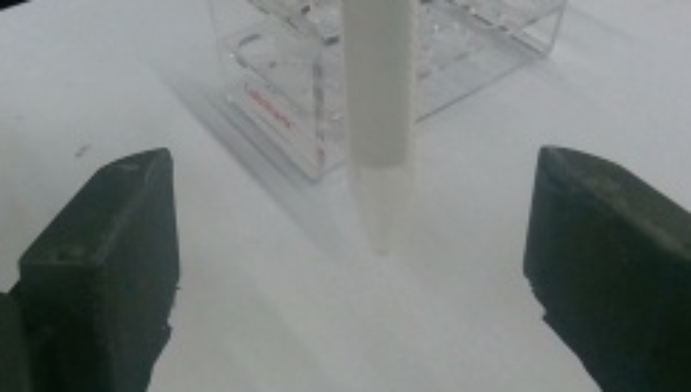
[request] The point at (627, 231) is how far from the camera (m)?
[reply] 0.082 m.
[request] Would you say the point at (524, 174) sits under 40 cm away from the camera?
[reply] Yes.
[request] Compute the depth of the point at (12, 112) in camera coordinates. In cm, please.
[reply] 29.8 cm.
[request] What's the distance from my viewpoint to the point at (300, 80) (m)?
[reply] 0.241 m.
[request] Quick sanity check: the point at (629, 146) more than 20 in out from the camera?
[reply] No.
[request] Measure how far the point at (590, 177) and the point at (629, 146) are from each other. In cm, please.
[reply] 21.4 cm.
